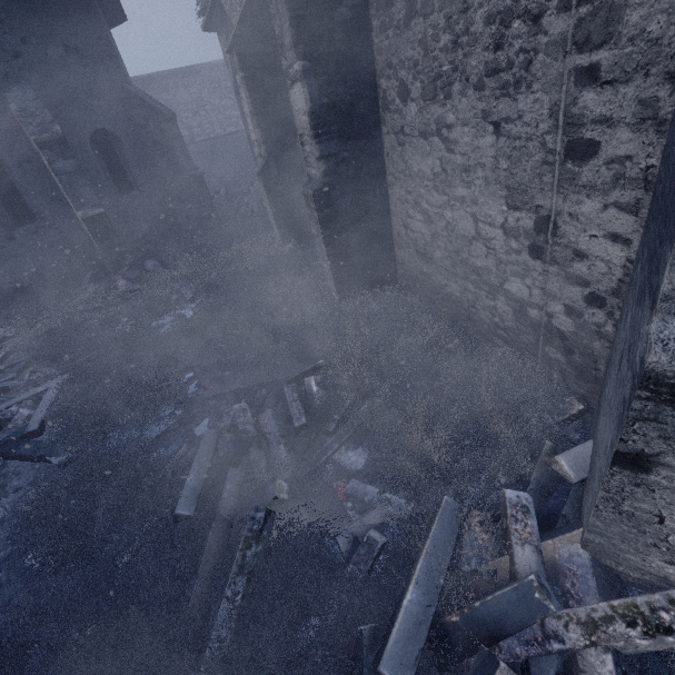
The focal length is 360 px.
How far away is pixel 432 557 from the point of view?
105 inches

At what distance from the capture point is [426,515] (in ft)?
10.2

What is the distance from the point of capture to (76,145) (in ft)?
32.2

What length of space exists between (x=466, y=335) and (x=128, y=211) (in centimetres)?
1126

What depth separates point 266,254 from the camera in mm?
9155

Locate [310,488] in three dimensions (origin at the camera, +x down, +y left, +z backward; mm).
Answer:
(1566, 281, -3703)

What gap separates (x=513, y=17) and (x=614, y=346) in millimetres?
2794

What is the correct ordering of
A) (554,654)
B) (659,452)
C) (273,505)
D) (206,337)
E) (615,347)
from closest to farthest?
(659,452), (554,654), (615,347), (273,505), (206,337)

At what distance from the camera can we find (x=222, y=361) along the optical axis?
6212mm

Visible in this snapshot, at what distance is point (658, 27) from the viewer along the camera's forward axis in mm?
2135

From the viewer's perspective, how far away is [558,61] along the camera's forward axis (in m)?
2.70

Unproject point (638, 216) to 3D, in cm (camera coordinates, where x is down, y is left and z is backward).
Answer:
(-88, -218, -261)

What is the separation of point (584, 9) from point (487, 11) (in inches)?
37.0

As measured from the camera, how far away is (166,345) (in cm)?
643

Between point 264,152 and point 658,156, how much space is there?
811 centimetres

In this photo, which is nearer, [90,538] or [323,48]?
[90,538]

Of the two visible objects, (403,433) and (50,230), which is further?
(50,230)

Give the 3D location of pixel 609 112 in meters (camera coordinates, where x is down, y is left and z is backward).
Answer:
(-1.59, -1.92, -2.53)

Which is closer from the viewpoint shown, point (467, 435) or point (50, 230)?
point (467, 435)

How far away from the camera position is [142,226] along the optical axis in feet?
38.5

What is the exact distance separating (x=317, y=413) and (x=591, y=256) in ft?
10.7

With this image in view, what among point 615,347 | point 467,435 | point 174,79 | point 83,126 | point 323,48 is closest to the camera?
point 615,347

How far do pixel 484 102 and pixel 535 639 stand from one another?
4.30 metres
